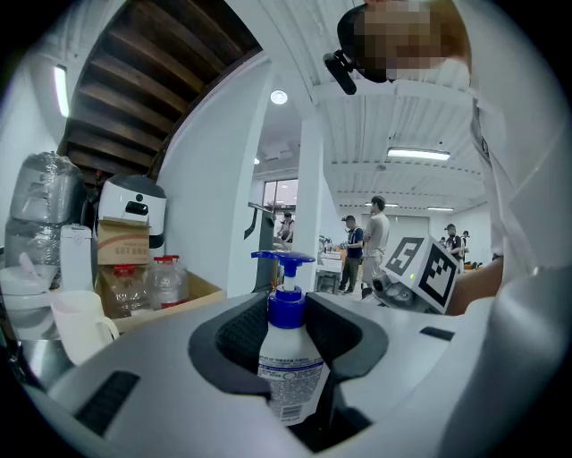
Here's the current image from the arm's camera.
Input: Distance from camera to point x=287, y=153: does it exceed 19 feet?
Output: No
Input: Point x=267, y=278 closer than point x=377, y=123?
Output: Yes
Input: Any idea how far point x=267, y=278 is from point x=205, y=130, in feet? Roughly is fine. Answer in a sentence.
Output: The straight-line distance between point x=267, y=278 and point x=205, y=130 is 5 feet.
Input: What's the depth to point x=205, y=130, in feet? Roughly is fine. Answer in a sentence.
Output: Measured from the camera, point x=205, y=130 is 3 feet away.
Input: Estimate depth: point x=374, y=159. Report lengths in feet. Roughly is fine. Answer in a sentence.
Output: As far as I can tell, point x=374, y=159 is 8 feet from the camera.
